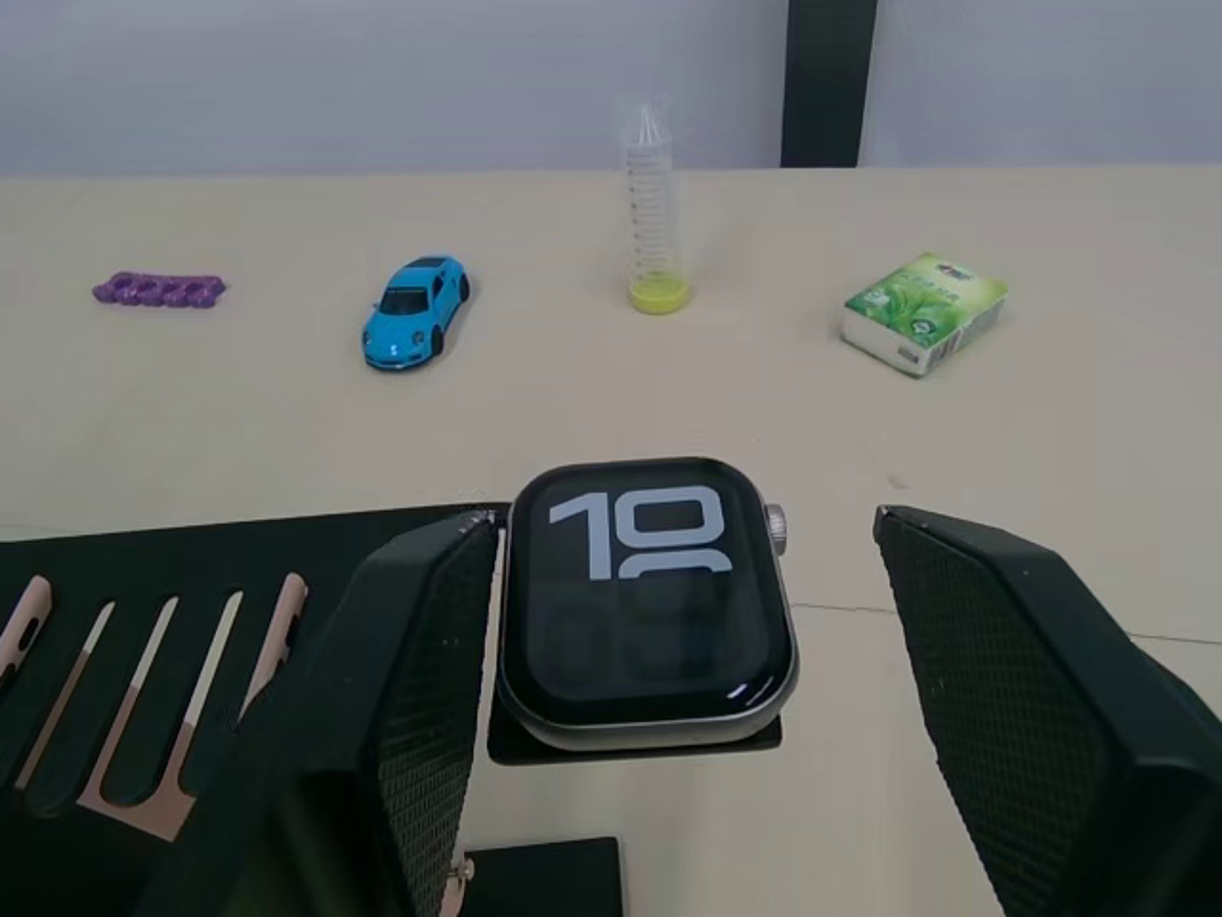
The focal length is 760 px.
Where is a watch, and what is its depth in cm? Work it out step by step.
Location: (646, 629)
Edge pixels: (501, 613), (783, 595)
Size in pixels = √((783 − 501)² + (613 − 595)²) = 283 px
True size ≈ 3.6 cm
Depth = focal length × true size ÷ size in pixels = 760 × 3.6 ÷ 283 = 9.7 cm
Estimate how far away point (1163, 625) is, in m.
0.28
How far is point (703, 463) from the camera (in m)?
0.11
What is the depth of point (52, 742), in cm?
10.6
